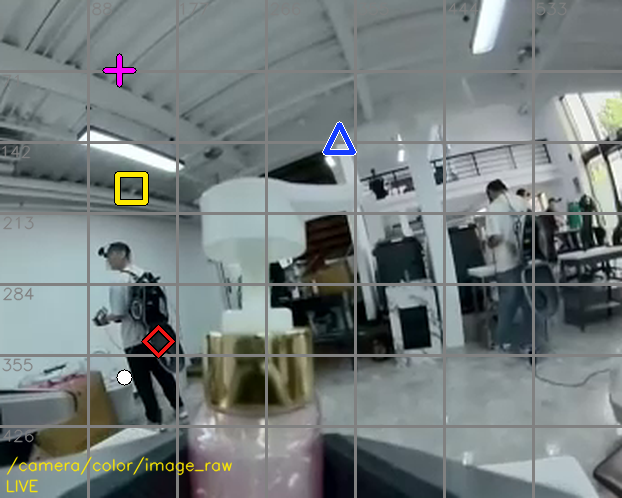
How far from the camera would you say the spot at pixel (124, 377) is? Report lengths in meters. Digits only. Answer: 2.35
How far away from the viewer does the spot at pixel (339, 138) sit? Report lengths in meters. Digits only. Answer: 3.32
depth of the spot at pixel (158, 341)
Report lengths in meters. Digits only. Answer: 1.88
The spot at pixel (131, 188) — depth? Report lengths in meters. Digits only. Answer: 3.33
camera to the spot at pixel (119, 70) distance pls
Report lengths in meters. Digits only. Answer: 1.59
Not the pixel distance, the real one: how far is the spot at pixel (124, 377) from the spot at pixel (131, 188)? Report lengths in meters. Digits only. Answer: 2.56
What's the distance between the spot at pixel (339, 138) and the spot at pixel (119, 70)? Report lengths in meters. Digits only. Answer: 2.44
